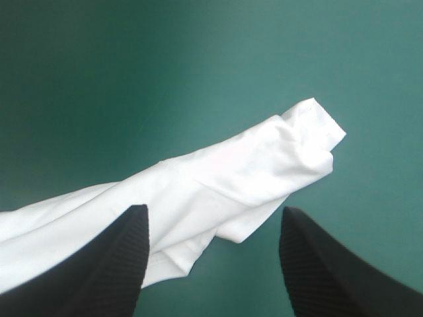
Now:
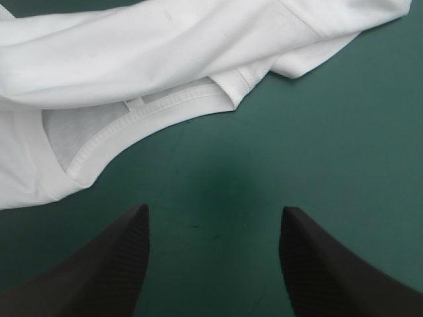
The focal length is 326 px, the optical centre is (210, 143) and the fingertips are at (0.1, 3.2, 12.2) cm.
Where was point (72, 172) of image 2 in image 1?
out of view
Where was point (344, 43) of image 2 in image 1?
[277, 205]
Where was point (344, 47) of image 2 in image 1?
[279, 207]
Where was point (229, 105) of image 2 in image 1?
[181, 272]
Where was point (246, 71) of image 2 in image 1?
[191, 243]
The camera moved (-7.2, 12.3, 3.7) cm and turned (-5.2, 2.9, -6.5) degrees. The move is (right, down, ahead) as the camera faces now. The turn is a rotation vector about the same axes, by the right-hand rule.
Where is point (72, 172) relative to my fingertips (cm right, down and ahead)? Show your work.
Match in image 1: out of view, so can't triangulate
Estimated depth ≈ 27.7 cm
Right of the camera = (x - centre x) × depth / focal length = (72 - 210) × 27.7 / 326 = -11.7 cm
Down from the camera = (y - centre y) × depth / focal length = (172 - 143) × 27.7 / 326 = 2.5 cm
Offset = (right, down, depth) - fingertips = (-11.7, 2.5, 27.7) - (0.1, 3.2, 12.2) = (-11.8, -0.7, 15.5) cm
If I closed now, would that point be between the fingertips? no
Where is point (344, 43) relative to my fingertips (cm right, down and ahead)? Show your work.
Match in image 1: (277, 205)
Lens distortion: small
With the camera's turn undone = (277, 205) rotated by (5.2, -2.9, 6.5) degrees = (254, 181)
Disparity in y = 181 - 43 = 138 px
Pixels from centre = 181 - 143 = 38 px
Depth = (focal length × move down - pixels from centre × move ahead) / disparity = (326 × 12.3 - 38 × 3.7) / 138 = (4009.8 - 140.6) / 138 = 3869.2 / 138 = 28.0 cm
Right of the camera ≈ 11.3 cm
Down from the camera ≈ -8.5 cm
Offset = (right, down, depth) - fingertips = (11.3, -8.5, 28.0) - (0.1, 3.2, 12.2) = (11.2, -11.7, 15.8) cm
If I closed now, would that point be between the fingertips? no
